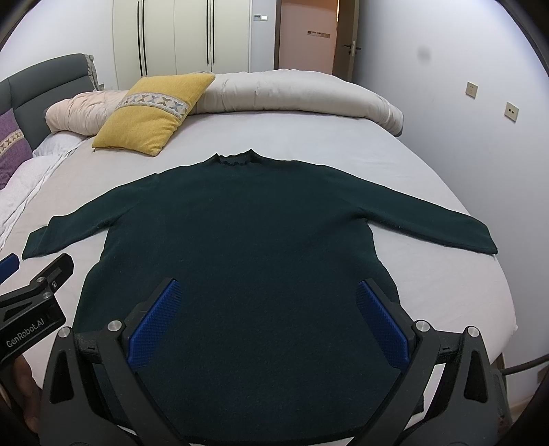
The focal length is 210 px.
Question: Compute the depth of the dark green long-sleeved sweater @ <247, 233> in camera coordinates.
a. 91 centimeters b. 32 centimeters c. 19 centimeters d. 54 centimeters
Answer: b. 32 centimeters

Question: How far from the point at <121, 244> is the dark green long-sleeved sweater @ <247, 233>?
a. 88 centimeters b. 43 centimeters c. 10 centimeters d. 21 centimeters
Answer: d. 21 centimeters

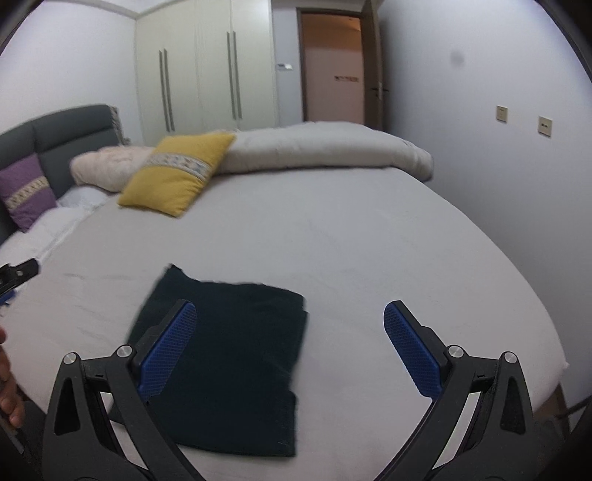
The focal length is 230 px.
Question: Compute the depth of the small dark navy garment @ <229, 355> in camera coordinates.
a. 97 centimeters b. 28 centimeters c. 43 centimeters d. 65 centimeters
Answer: b. 28 centimeters

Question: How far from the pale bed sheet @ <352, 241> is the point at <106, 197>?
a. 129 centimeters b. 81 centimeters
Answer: a. 129 centimeters

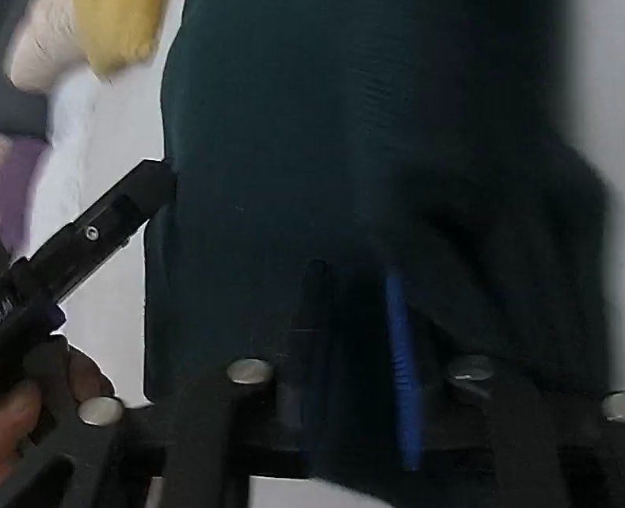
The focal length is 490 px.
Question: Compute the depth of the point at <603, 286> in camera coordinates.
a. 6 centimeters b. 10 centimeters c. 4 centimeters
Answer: b. 10 centimeters

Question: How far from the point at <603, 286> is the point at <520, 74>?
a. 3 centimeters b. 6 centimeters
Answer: b. 6 centimeters

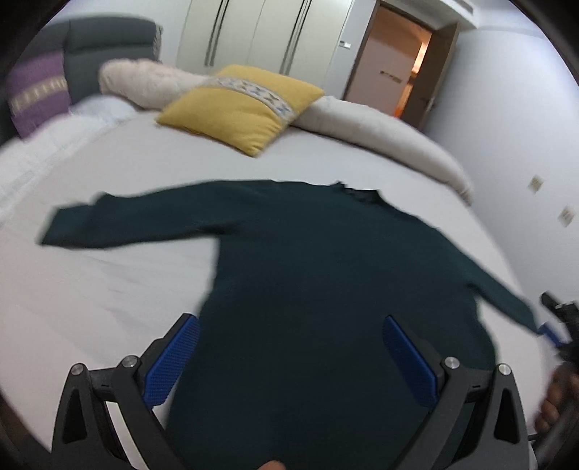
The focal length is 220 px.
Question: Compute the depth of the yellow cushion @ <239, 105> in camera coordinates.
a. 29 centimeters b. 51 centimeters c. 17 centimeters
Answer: b. 51 centimeters

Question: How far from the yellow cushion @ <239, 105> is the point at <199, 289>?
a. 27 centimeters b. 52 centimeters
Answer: b. 52 centimeters

